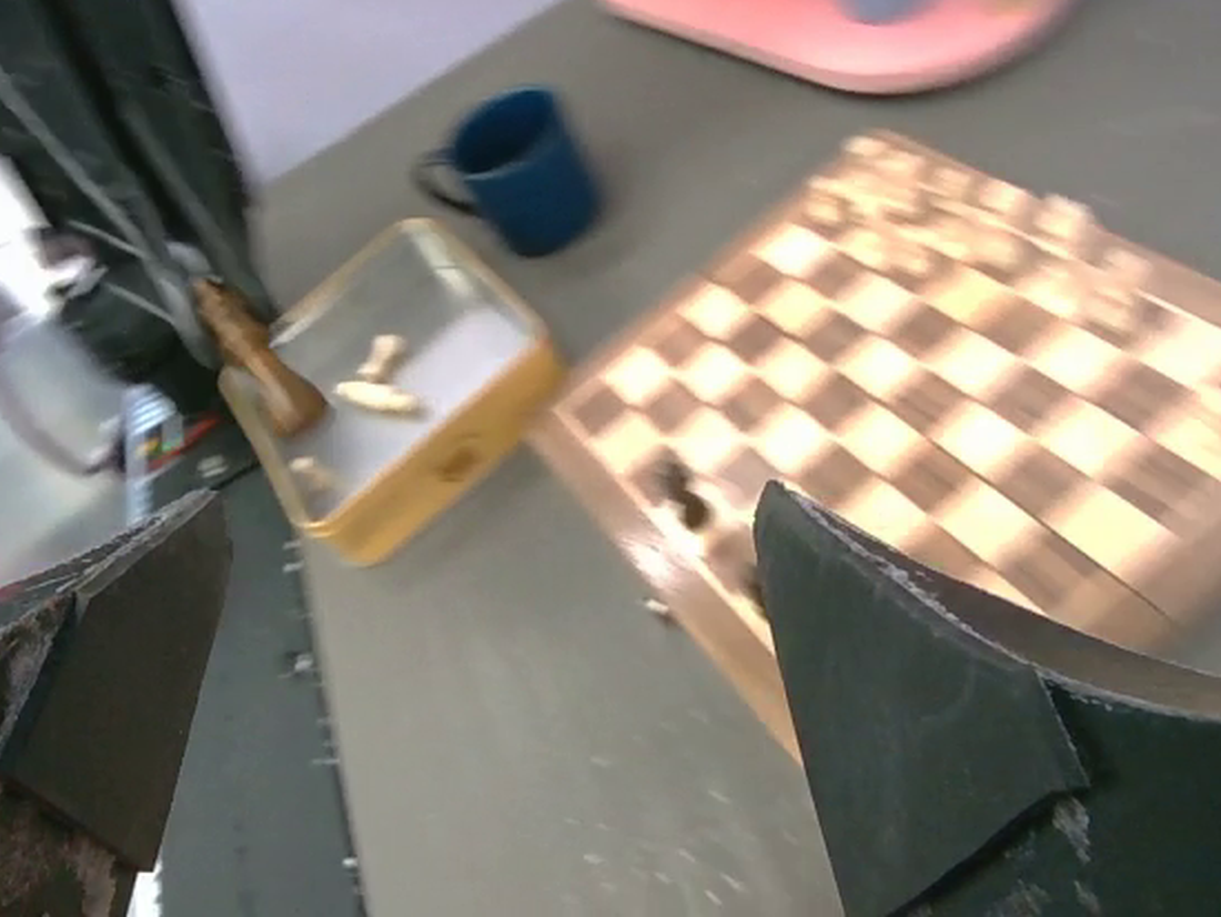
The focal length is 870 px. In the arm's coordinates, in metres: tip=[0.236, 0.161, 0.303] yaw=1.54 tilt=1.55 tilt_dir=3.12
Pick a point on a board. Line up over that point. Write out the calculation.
Board: at (1028, 445)
Spot straight below the gripper: (769, 842)
Offset right in the image: about 0.146 m
Offset up in the image: about 0.143 m
Image right, in the arm's axes = (cos(yaw), sin(yaw)) = (cos(1.54), sin(1.54)) = (0.031, 1.000)
Image up, in the arm's axes = (-sin(yaw), cos(yaw)) = (-1.000, 0.031)
Move = offset right * image right + offset up * image up = 0.146 * (0.031, 1.000) + 0.143 * (-1.000, 0.031) = (-0.138, 0.150) m
Goal = tip + move = (0.236, 0.161) + (-0.138, 0.150) = (0.098, 0.311) m
Length of the move = sqrt((-0.138)^2 + 0.150^2) = 0.204 m
Lined up before moving (within 0.02 m)? 0.204 >= 0.02, so no
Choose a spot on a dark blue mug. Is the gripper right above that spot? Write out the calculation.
Dark blue mug: at (540, 163)
Spot straight below the gripper: (769, 842)
Offset right in the image: about -0.064 m
Offset up in the image: about 0.389 m
Image right, in the arm's axes = (cos(yaw), sin(yaw)) = (cos(1.54), sin(1.54)) = (0.031, 1.000)
Image up, in the arm's axes = (-sin(yaw), cos(yaw)) = (-1.000, 0.031)
Move = offset right * image right + offset up * image up = -0.064 * (0.031, 1.000) + 0.389 * (-1.000, 0.031) = (-0.391, -0.052) m
Goal = tip + move = (0.236, 0.161) + (-0.391, -0.052) = (-0.155, 0.109) m
Length of the move = sqrt((-0.391)^2 + (-0.052)^2) = 0.394 m
Lined up (within 0.02 m)? 0.394 >= 0.02, so no
